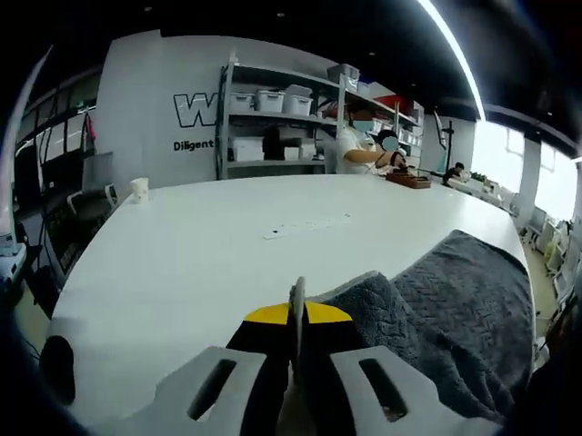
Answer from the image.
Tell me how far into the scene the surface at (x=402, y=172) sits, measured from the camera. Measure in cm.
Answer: Somewhere near 126.1 cm.
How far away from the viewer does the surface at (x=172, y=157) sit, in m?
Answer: Depth: 2.048 m.
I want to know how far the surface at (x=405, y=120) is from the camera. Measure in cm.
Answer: Maybe 348.1 cm.
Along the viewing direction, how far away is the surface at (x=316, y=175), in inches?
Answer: About 44.4 in.
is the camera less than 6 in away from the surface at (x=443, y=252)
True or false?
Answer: false
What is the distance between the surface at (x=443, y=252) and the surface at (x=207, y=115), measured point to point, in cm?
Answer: Roughly 271.6 cm.
